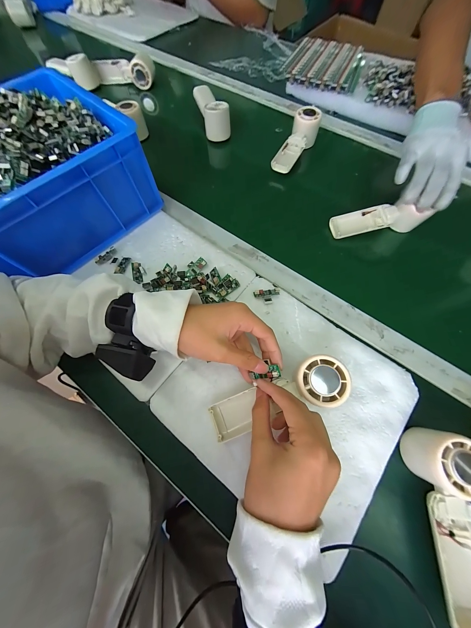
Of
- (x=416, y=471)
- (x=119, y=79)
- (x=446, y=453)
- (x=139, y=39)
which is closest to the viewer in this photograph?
(x=446, y=453)

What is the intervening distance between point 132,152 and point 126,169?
2.4cm

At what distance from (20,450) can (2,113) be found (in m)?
0.384

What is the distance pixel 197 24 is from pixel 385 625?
1.456 meters

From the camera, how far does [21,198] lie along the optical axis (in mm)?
245

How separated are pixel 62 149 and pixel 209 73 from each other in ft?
2.003

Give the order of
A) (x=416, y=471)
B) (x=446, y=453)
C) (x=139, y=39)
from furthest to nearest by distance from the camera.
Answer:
(x=139, y=39)
(x=416, y=471)
(x=446, y=453)

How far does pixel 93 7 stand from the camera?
0.695 metres

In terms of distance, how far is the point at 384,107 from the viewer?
18.89 inches

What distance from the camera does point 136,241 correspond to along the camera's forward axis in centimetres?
37.2

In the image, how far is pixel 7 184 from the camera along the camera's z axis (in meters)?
0.246

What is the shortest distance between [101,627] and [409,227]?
69.1 centimetres

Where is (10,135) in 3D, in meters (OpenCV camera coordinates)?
(-0.262, -0.208, 0.246)

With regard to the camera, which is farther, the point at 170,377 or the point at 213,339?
the point at 170,377

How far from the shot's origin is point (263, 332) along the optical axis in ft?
0.782

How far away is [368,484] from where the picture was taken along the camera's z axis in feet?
0.791

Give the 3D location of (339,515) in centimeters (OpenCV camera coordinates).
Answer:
(11.3, 21.9, 22.9)

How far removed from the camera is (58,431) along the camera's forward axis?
0.224 metres

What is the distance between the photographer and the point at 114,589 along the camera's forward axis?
0.255 metres

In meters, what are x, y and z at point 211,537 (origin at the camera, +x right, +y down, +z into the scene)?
(-0.041, 0.389, 0.367)

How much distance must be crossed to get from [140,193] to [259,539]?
17.88 inches

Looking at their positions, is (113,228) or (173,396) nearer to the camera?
(173,396)

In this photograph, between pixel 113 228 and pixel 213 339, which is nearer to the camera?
pixel 213 339
